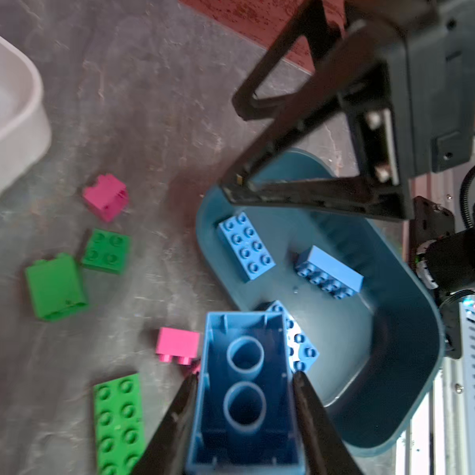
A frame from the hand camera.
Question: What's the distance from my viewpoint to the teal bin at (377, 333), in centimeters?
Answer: 30.4 centimeters

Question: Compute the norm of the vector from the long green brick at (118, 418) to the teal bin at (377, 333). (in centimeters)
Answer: 26.8 centimeters

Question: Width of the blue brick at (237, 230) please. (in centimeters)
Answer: 3.2 centimeters

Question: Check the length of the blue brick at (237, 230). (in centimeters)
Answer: 6.3 centimeters

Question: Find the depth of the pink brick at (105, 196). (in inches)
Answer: 9.6 inches

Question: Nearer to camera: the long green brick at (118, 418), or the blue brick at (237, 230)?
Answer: the long green brick

